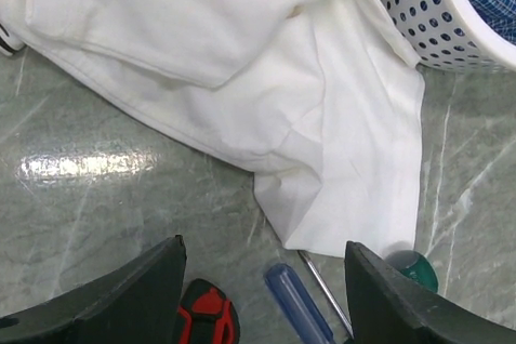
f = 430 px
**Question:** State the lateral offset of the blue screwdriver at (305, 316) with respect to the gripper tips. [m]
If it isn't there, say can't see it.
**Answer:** Right 0.021 m.

